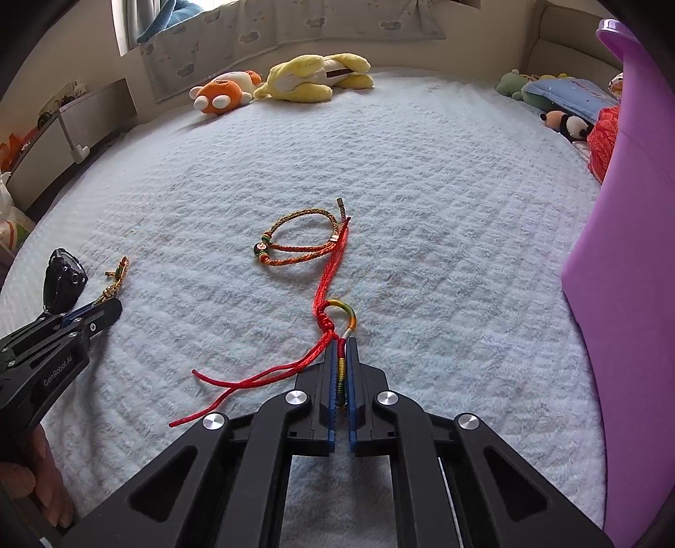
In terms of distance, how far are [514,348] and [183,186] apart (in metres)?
0.33

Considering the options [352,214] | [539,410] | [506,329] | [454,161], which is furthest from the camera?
[454,161]

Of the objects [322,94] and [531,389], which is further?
[322,94]

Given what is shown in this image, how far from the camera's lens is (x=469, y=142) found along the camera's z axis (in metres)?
0.27

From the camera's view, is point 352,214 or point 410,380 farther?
point 352,214

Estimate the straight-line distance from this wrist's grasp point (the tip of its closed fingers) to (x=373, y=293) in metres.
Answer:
0.04

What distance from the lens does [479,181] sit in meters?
0.21

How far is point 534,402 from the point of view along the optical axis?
95 millimetres

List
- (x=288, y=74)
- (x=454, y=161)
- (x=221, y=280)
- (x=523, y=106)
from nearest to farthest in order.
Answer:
(x=221, y=280) < (x=454, y=161) < (x=288, y=74) < (x=523, y=106)

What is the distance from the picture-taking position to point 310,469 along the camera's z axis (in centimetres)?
9.0

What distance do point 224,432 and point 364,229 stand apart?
147mm

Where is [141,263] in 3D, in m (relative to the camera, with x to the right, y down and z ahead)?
(-0.167, -0.020, 0.172)

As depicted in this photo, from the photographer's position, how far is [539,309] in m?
0.13

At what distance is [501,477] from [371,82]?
2.218ft

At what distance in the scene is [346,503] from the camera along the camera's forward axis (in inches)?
3.17

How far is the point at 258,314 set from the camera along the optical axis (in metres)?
0.14

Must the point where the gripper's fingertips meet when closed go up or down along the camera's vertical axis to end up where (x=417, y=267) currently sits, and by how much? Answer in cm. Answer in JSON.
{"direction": "up", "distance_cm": 4.8}

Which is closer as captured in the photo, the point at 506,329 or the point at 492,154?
the point at 506,329

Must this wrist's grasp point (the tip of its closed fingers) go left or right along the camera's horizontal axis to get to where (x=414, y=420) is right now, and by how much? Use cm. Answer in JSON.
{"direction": "right", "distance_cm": 2.1}

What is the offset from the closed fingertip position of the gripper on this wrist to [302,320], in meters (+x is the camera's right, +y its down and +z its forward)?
(-0.020, -0.020, 0.005)

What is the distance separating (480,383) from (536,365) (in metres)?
0.04

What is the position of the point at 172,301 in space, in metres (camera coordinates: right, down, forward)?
(-0.111, 0.009, 0.146)

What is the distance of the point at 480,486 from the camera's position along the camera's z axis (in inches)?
1.65

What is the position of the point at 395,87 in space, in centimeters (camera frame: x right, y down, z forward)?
(13.5, -48.4, 47.9)

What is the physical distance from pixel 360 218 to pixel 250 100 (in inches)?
20.23

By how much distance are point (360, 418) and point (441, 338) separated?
0.226ft

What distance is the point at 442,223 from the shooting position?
174 millimetres
